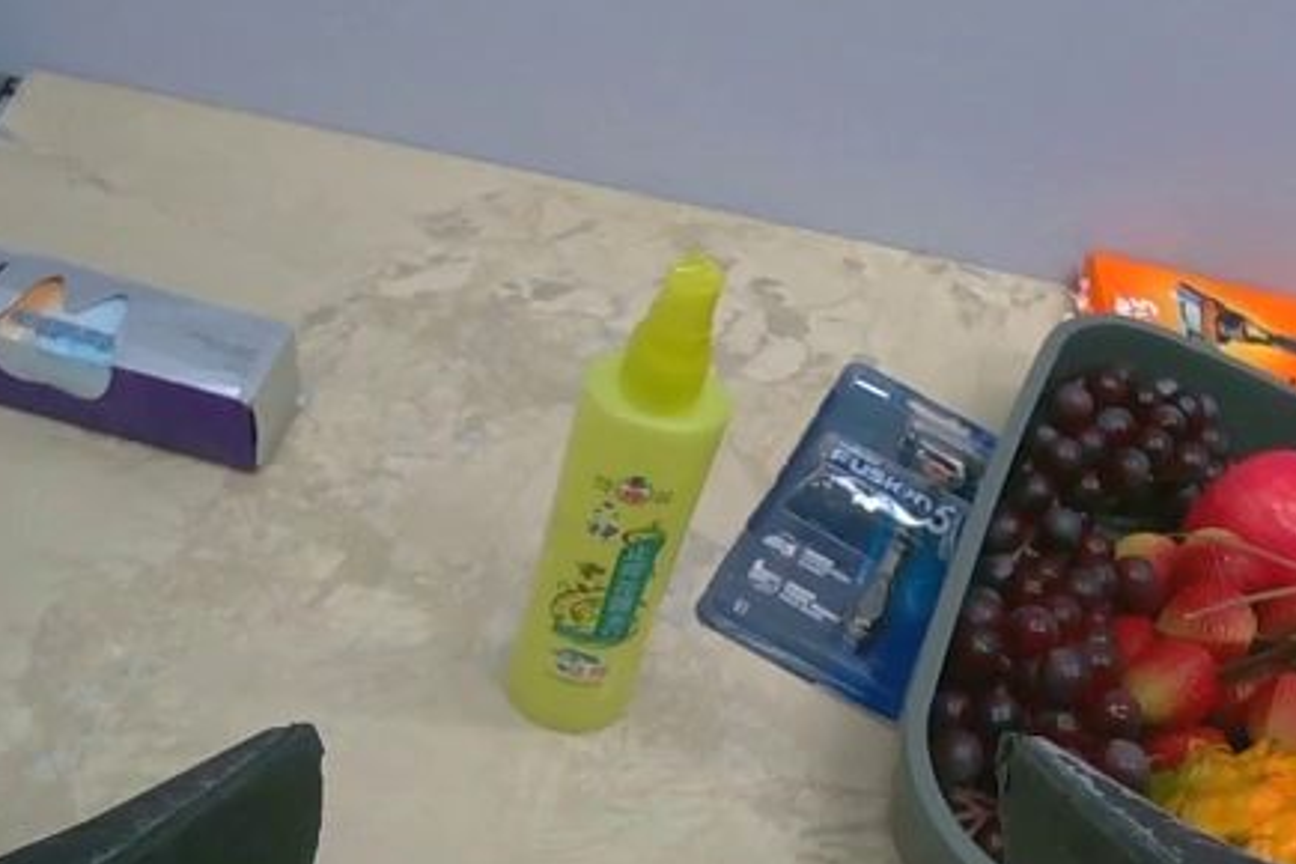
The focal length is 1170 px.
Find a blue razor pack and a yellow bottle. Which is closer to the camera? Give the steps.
Blue razor pack: at (829, 582), depth ≈ 52.1 cm
Yellow bottle: at (650, 418), depth ≈ 32.2 cm
Compare the depths: 32.2 < 52.1
Closer to the camera: yellow bottle
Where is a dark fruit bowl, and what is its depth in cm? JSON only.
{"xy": [1267, 412], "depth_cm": 59.9}
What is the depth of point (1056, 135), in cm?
63.5
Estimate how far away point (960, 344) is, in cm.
65.0
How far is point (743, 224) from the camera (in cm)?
66.3
